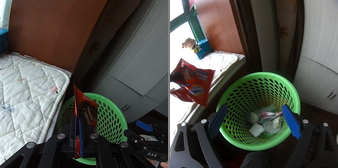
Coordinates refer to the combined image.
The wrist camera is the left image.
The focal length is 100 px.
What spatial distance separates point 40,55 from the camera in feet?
1.05

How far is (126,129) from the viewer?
0.19 m

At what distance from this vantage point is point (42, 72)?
0.30m

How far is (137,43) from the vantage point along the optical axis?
1.448ft

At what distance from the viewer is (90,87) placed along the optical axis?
776 millimetres

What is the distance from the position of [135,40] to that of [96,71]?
384mm

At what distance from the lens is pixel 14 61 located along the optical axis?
0.917ft

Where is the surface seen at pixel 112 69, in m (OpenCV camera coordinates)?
(0.175, -0.094, 0.581)

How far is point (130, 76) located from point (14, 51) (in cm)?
65.2

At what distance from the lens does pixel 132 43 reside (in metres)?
0.45

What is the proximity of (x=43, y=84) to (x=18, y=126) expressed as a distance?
0.14 meters

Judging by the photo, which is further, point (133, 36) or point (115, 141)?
point (133, 36)

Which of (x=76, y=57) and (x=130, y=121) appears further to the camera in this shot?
(x=130, y=121)

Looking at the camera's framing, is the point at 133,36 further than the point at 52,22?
Yes

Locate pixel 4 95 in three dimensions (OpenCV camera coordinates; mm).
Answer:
(-208, 25, 193)

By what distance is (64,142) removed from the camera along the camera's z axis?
6.7 centimetres

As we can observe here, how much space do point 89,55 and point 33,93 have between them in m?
0.48
